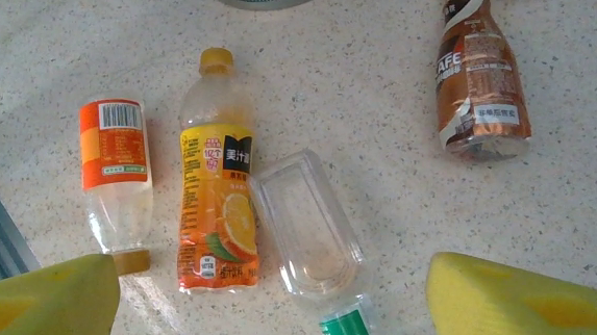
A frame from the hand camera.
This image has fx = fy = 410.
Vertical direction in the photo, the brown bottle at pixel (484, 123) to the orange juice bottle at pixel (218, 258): down.
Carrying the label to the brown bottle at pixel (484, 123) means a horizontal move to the right in the frame.
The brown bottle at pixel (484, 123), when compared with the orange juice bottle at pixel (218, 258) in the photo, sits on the right.
